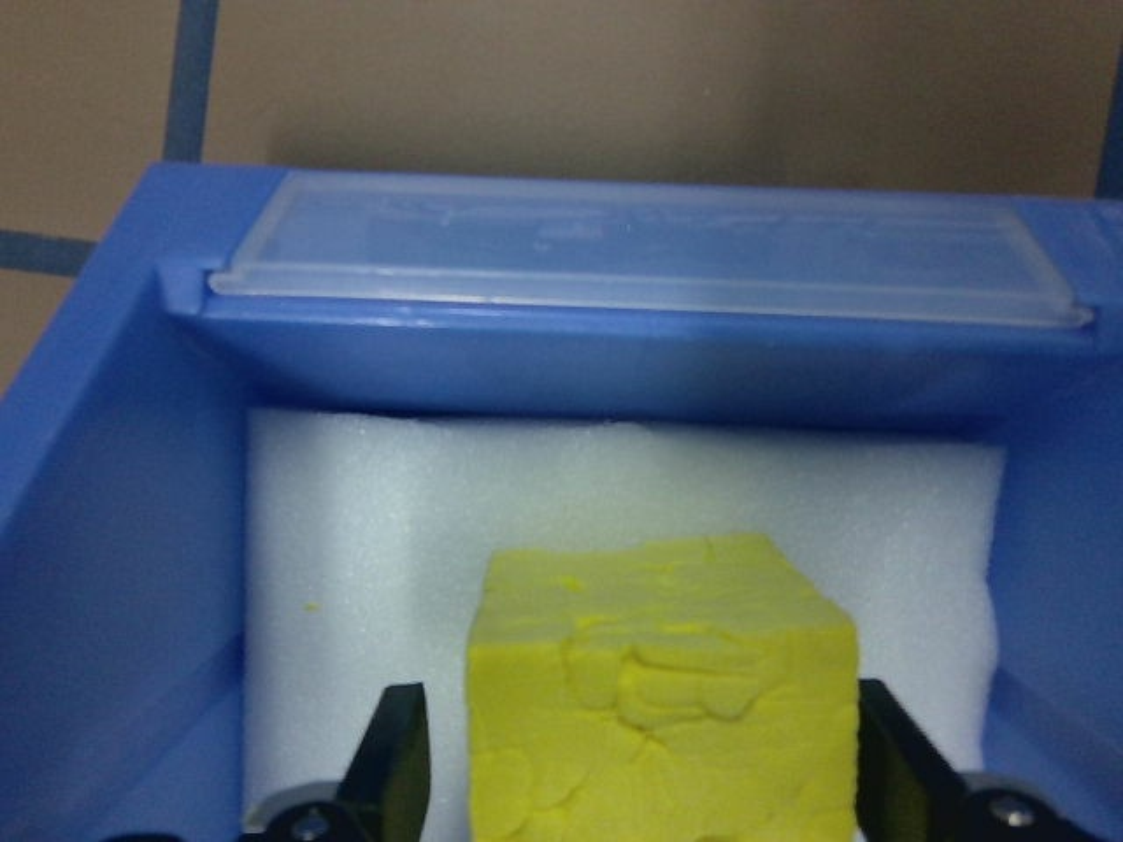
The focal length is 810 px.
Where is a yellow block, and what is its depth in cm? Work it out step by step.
Pixel: (667, 686)
Edge pixels: (465, 687), (857, 687)
Size in the image = 857 − 465 = 392 px
Real size ≈ 5.9 cm
Depth = focal length × real size ÷ size in the image = 810 × 5.9 ÷ 392 = 12.2 cm
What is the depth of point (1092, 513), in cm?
15.5
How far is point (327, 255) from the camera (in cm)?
14.8
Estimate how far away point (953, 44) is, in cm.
20.3
